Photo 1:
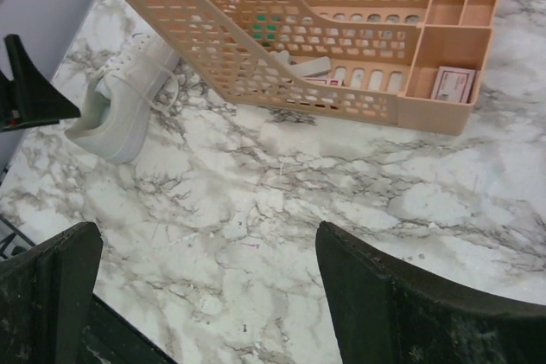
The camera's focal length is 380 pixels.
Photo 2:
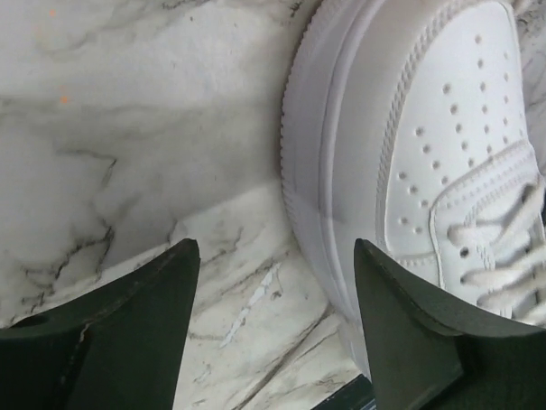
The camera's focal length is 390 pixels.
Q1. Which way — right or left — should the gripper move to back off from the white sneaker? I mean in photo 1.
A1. Right.

